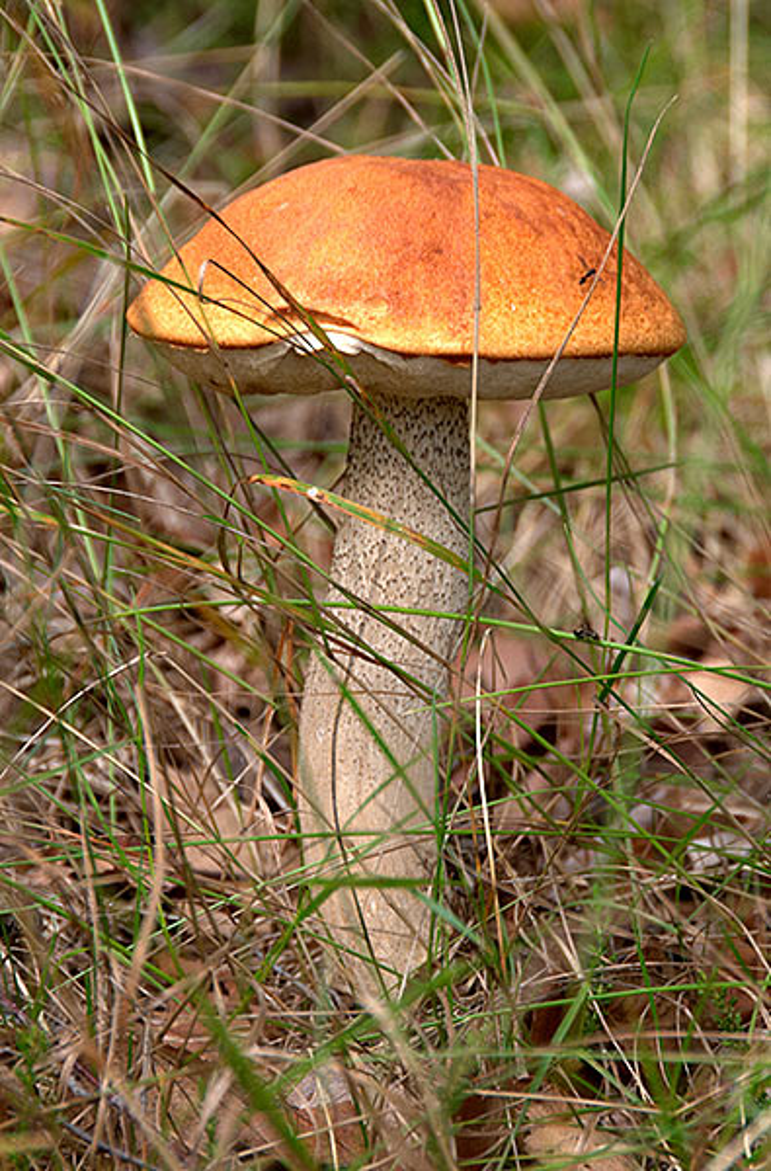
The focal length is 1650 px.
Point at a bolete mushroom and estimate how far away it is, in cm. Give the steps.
Location: (416, 397)
Edge pixels: (369, 982), (416, 162)
Size in the image = √((416 - 369)² + (982 - 162)²) = 821 px
True size ≈ 17.0 cm
Distance = focal length × true size / size in the image = 1650 × 17.0 / 821 = 34.2 cm
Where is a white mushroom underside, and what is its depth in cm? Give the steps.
Location: (399, 369)
Edge pixels: (168, 358), (652, 369)
Size in the image = √((652 - 168)² + (369 - 358)²) = 484 px
True size ≈ 9.9 cm
Distance = focal length × true size / size in the image = 1650 × 9.9 / 484 = 33.8 cm
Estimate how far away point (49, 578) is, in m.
0.331
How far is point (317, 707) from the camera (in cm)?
38.4
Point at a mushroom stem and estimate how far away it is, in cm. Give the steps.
Location: (387, 687)
Edge pixels: (358, 980), (410, 401)
Size in the image = √((410 - 358)² + (980 - 401)²) = 581 px
True size ≈ 13.4 cm
Distance = focal length × true size / size in the image = 1650 × 13.4 / 581 = 38.1 cm
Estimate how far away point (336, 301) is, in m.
0.322
